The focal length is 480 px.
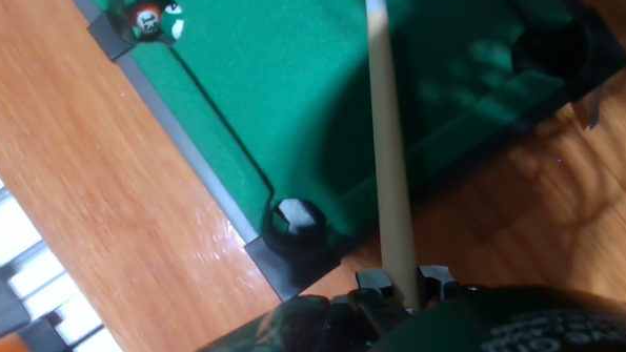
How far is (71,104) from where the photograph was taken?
1.084 feet

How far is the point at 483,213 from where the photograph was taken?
0.332m

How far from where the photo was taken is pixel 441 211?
1.089 ft

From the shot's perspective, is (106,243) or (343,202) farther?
(106,243)

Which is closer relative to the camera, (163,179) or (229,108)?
(229,108)

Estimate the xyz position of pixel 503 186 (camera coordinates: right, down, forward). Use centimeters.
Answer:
(13.3, 0.7, 33.2)

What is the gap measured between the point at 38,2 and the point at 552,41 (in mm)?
334

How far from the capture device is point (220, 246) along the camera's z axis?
33.1 centimetres

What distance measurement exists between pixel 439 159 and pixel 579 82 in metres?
0.088

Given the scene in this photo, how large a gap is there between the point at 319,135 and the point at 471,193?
0.126m

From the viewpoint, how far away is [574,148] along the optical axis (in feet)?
1.092

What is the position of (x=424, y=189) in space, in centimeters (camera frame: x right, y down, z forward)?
(6.1, 0.7, 25.9)

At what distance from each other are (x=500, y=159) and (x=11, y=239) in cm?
34.3

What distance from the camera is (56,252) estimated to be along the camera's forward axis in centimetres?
33.0

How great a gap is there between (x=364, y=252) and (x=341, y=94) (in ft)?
0.380

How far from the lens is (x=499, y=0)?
0.912ft

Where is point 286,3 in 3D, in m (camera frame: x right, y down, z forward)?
(-0.015, -0.101, 0.278)

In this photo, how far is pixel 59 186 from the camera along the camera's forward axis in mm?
330

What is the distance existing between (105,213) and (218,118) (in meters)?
0.125

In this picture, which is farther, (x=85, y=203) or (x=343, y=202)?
(x=85, y=203)

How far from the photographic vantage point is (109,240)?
330 mm
